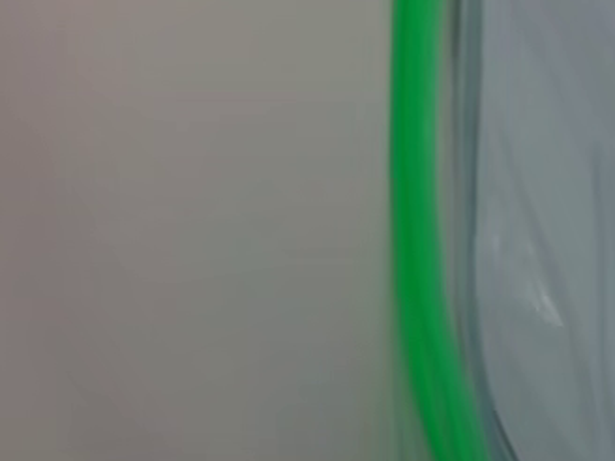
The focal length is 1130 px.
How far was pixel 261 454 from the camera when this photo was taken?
19.9cm

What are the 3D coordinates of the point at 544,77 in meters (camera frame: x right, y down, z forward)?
(0.065, -0.042, 0.307)

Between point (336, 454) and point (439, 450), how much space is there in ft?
0.082

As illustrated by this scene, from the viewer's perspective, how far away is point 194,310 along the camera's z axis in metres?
0.205

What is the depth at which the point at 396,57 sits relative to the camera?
272mm

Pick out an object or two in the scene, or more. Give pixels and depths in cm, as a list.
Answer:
- zipper [420, 195]: 25.5 cm

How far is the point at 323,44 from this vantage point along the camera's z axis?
0.260 metres

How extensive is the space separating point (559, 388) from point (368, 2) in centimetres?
10.3

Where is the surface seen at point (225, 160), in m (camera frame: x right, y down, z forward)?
(-0.016, -0.014, 0.227)

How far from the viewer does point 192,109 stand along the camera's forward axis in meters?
0.228

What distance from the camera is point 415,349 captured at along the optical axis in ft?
0.757

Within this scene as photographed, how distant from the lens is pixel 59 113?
8.16 inches

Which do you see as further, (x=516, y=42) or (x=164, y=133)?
(x=516, y=42)

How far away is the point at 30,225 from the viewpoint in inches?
7.63

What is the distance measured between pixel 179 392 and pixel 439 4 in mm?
141
